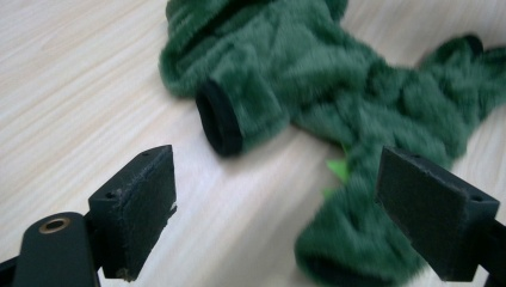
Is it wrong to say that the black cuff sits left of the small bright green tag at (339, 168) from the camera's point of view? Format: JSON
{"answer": "no"}
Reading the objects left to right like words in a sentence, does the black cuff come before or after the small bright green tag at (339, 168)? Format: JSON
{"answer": "before"}
